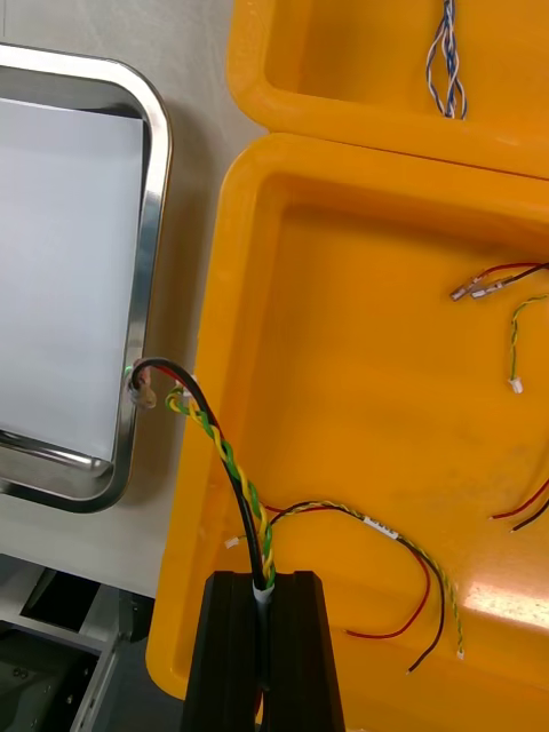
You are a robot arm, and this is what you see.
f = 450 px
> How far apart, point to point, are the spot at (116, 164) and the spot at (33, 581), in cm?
58
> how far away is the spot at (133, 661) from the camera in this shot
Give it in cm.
59
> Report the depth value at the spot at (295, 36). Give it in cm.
22
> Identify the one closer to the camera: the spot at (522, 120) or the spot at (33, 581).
spot at (522, 120)
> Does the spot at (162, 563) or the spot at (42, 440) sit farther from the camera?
spot at (42, 440)
